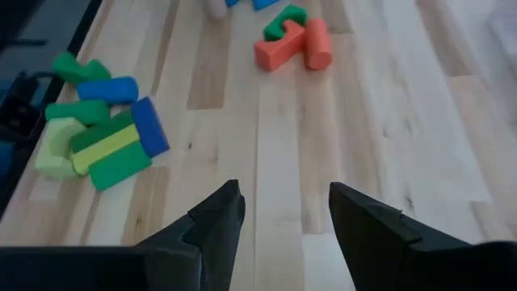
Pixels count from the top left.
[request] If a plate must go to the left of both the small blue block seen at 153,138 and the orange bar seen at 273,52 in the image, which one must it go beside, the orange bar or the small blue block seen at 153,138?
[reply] the small blue block
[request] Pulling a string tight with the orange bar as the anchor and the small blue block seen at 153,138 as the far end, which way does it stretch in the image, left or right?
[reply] left
